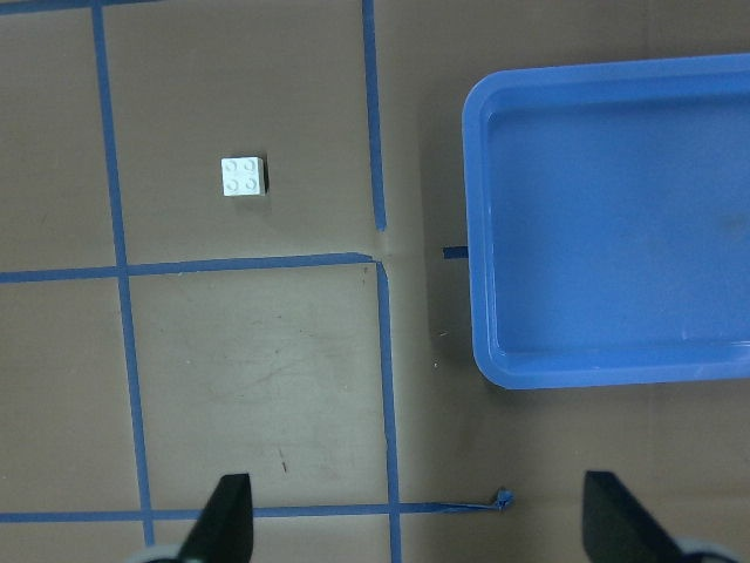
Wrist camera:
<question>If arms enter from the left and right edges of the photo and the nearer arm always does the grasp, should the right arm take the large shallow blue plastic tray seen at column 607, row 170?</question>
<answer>yes</answer>
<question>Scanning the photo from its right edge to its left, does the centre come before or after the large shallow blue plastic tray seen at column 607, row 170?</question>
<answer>after</answer>
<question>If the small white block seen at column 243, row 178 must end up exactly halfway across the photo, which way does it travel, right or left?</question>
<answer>right</answer>
